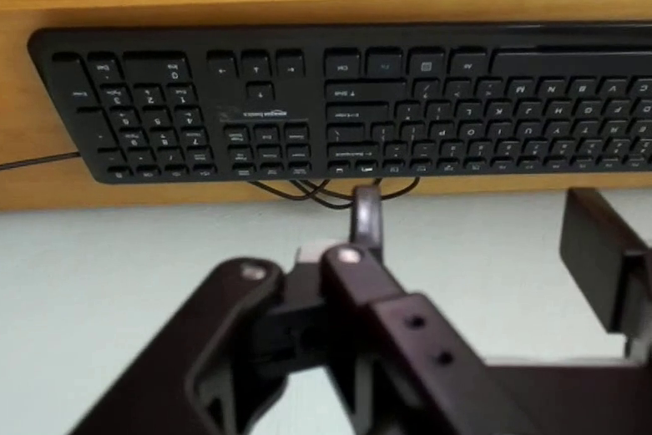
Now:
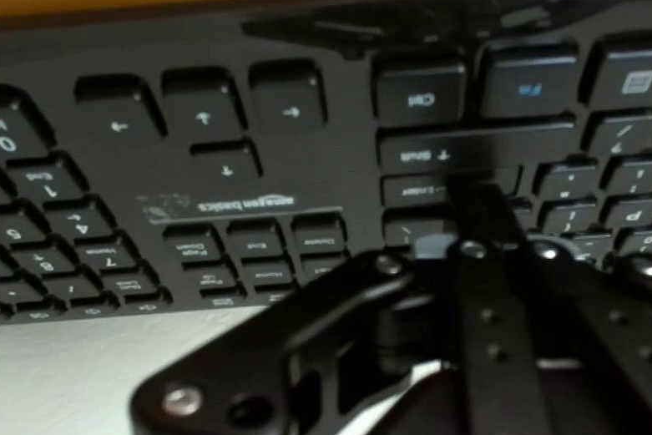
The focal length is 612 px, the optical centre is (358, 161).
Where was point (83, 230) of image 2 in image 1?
[189, 121]
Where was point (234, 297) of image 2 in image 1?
[250, 170]
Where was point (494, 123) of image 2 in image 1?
[372, 80]
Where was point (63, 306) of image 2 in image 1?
[160, 170]
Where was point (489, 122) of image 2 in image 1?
[370, 80]
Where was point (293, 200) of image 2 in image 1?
[286, 113]
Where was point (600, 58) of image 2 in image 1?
[410, 55]
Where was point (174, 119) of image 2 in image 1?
[243, 70]
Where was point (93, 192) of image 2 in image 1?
[198, 103]
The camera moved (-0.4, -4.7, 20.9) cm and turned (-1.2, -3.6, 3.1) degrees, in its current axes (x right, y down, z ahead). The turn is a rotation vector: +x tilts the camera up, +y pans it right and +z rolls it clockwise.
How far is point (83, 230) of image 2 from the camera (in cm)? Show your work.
Match in image 1: (189, 121)
Lens distortion: small
Without the rotation = (189, 121) rotated by (1.2, 3.6, -3.1) degrees = (227, 117)
Parallax in x = 227 - 83 = 144 px
Pixels from centre = 227 - 358 = -131 px
Depth = (focal length * move right - pixels from centre * move ahead) / parallax = (612 * (-0.4) - (-131) * 20.9) / 144 = (-244.8 - (-2737.9)) / 144 = 2493.1 / 144 = 17.3 cm
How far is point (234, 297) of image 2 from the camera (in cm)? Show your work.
Match in image 1: (250, 170)
Lens distortion: small
Without the rotation = (250, 170) rotated by (1.2, 3.6, -3.1) degrees = (290, 162)
Parallax in y = 162 - 297 = -135 px
Pixels from centre = 162 - 161 = 1 px
Depth = (focal length * move down - pixels from centre * move ahead) / parallax = (612 * (-4.7) - 1 * 20.9) / (-135) = (-2876.4 - 20.9) / (-135) = -2897.3 / (-135) = 21.5 cm
